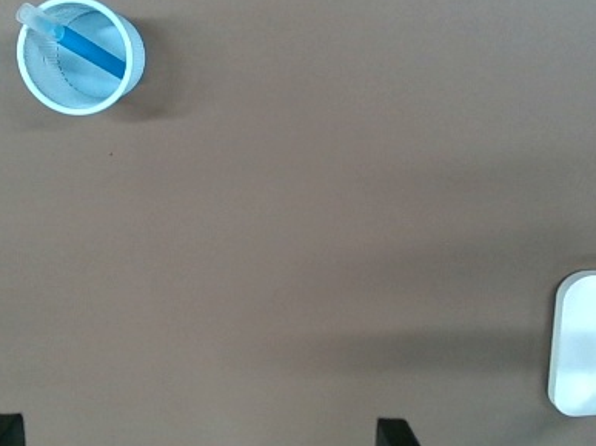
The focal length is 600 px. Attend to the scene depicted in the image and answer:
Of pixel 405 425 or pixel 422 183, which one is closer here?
pixel 405 425

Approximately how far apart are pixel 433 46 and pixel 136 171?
1.010 feet

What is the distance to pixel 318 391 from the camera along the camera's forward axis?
2.173 ft

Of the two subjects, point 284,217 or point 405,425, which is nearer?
point 405,425

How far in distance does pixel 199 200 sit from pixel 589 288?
41.1 centimetres

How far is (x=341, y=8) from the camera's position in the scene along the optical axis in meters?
0.552

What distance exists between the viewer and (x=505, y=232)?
632 mm

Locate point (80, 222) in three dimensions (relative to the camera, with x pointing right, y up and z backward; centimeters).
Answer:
(-21.8, 0.1, -58.1)

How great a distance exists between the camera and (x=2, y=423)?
0.452 feet

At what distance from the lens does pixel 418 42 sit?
0.568 metres

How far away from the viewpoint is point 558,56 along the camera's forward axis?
58.6cm

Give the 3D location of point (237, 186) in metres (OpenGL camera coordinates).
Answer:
(-0.060, 0.036, -0.588)

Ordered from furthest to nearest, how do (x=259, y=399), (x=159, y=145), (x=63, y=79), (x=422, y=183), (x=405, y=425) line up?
1. (x=259, y=399)
2. (x=422, y=183)
3. (x=159, y=145)
4. (x=63, y=79)
5. (x=405, y=425)

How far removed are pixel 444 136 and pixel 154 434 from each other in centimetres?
44.6

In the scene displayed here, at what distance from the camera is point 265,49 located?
1.819ft

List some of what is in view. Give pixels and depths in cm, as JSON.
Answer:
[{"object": "cup", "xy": [43, 83], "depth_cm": 47.5}, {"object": "marker", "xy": [90, 51], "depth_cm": 47.7}]

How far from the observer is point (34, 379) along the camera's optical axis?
0.623 metres

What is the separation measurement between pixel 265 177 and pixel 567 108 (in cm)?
30.2
